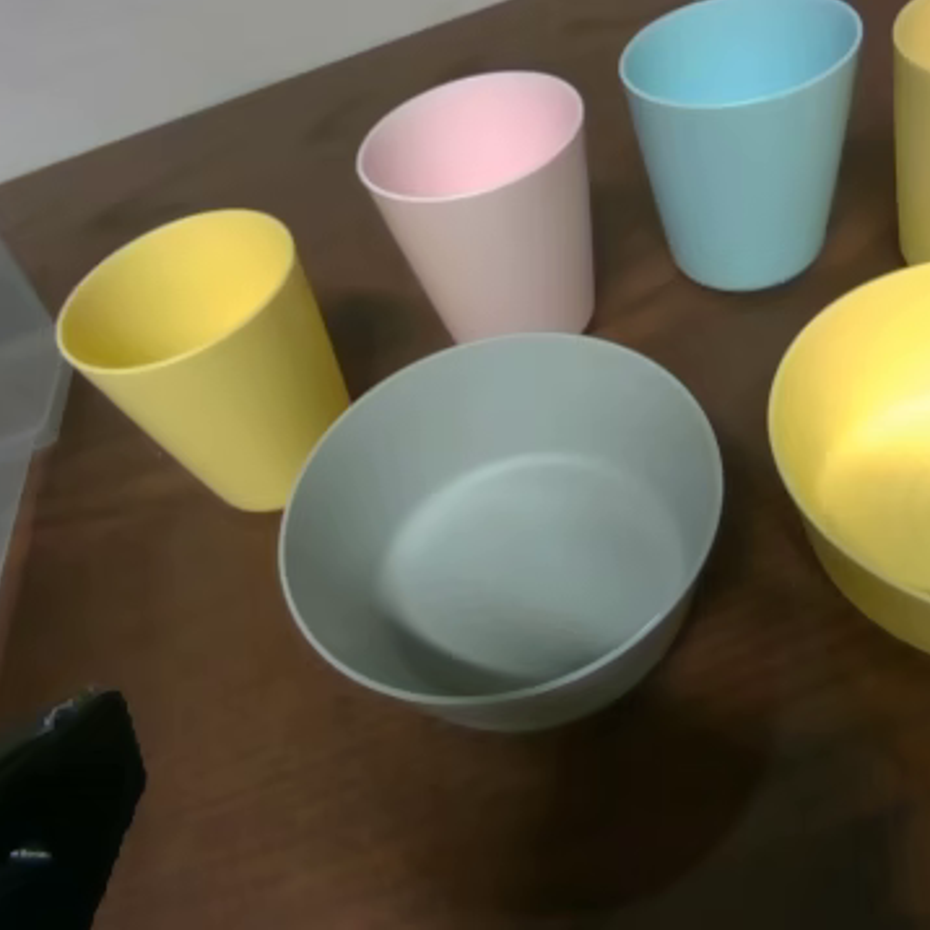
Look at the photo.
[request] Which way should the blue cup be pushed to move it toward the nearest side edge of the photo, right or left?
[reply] Right.
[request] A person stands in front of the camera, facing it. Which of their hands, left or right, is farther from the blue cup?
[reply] Right.
